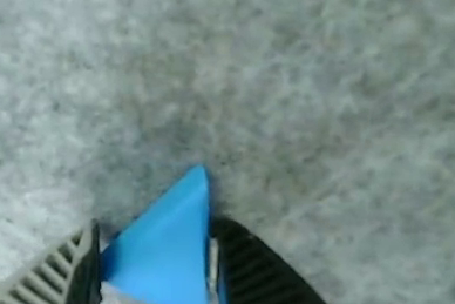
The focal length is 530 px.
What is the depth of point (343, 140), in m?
0.09
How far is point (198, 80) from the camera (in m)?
0.09
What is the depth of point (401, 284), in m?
0.11
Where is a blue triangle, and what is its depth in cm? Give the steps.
Position in the image: (163, 252)
Edge pixels: (108, 246), (208, 248)
Size in pixels = sqrt((208 - 108)^2 + (248 - 246)^2) = 100 px
Physical size ≈ 2.2 cm
Distance = focal length * physical size / size in pixels = 530 * 2.2 / 100 = 11.7 cm
